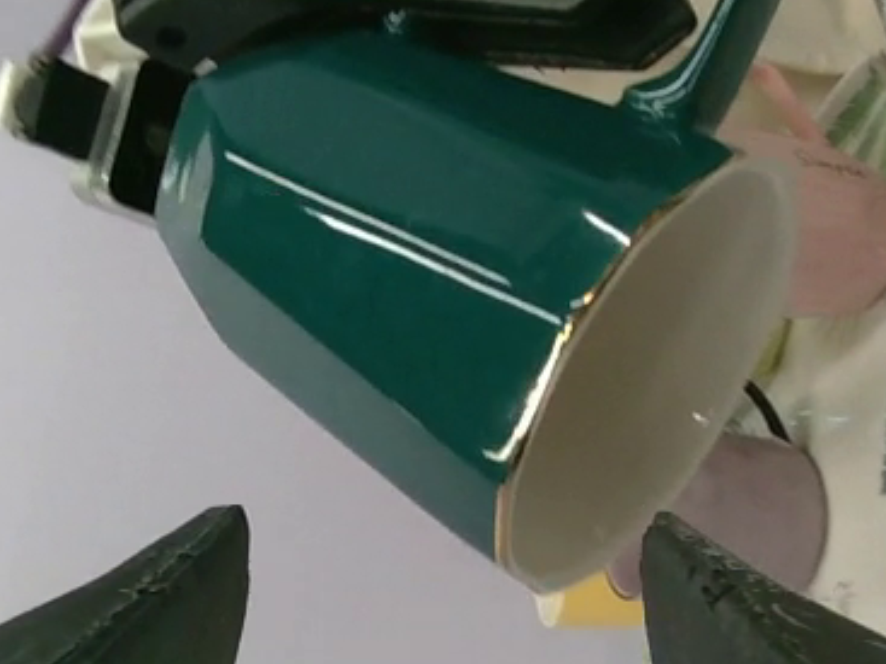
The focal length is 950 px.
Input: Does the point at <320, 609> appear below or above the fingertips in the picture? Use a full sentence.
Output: The point at <320, 609> appears below the fingertips in the picture.
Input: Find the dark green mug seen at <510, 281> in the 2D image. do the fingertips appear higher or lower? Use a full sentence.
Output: The fingertips are lower in the 2D image.
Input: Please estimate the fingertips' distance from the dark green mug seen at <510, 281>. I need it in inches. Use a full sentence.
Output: Distance from the claw tips to the dark green mug seen at <510, 281> is estimated at 1.7 inches.
